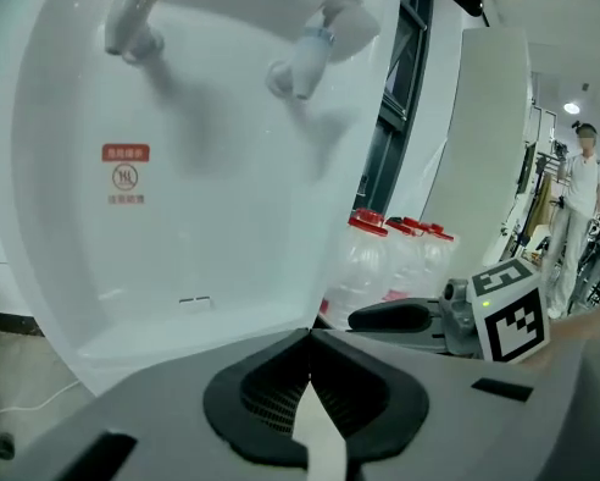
### Locate the dispenser and estimate the distance from the camera (cm). Return JSON.
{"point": [211, 187], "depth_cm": 13.5}

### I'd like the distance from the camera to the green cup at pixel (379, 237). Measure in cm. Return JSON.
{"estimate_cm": null}

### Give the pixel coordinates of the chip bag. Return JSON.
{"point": null}

